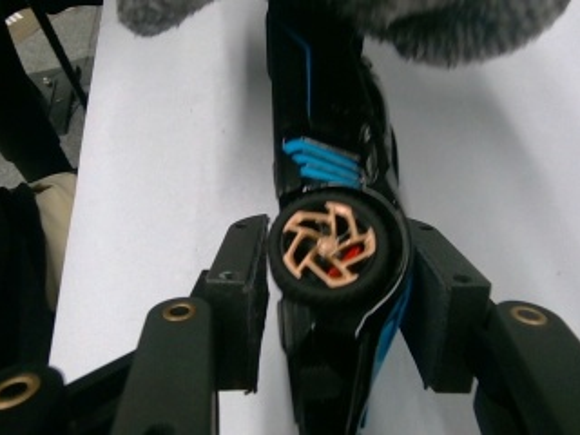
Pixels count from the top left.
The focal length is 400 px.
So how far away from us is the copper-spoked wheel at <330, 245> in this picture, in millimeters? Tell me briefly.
The depth of the copper-spoked wheel at <330, 245> is 76 mm.
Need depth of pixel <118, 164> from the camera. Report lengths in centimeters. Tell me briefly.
Pixel <118, 164> has a depth from the camera of 17.4 cm.
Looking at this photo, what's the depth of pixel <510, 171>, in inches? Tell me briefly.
Pixel <510, 171> sits 5.8 in from the camera.
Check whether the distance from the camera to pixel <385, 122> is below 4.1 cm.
No
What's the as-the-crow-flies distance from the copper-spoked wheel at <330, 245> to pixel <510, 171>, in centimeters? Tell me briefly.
A straight line from the copper-spoked wheel at <330, 245> to pixel <510, 171> would be 10.7 cm long.
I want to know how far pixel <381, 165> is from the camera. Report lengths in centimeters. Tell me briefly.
The camera is separated from pixel <381, 165> by 8.6 cm.
